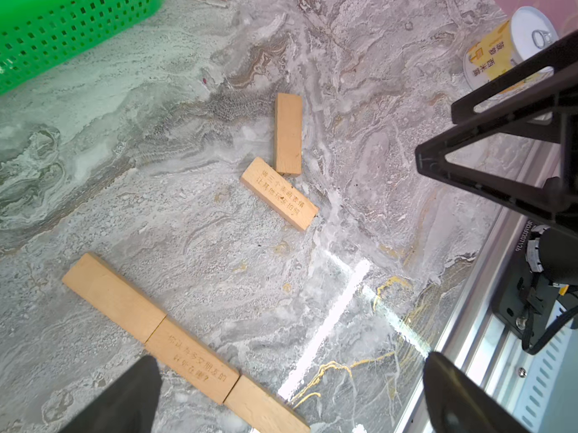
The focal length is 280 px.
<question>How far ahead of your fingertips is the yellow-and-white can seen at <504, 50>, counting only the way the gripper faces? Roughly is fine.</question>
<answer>29 cm.</answer>
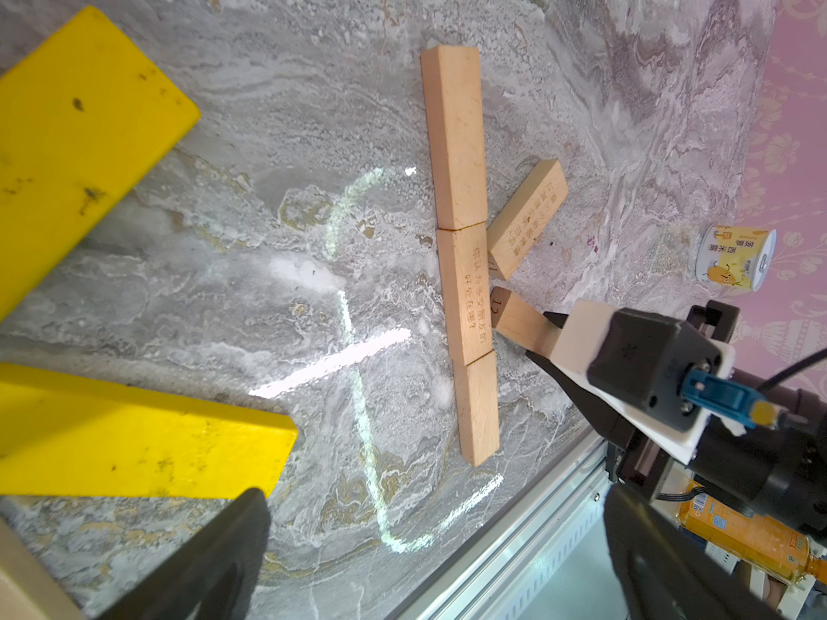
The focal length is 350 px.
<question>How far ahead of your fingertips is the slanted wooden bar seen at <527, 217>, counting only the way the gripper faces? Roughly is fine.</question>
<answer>15 cm.</answer>
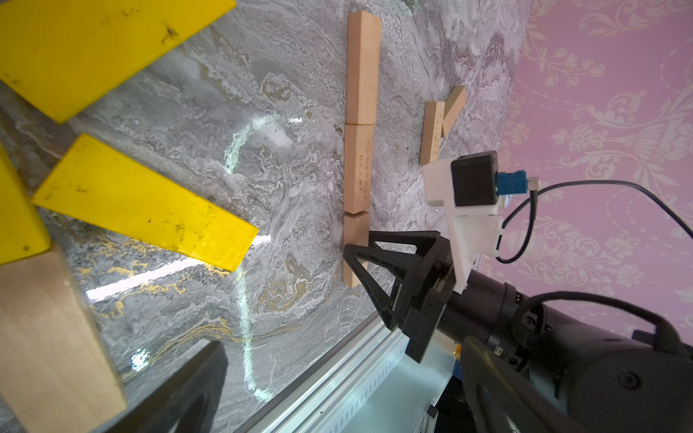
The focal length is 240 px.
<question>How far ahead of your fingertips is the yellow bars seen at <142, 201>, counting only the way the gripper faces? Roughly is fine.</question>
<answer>4 cm.</answer>
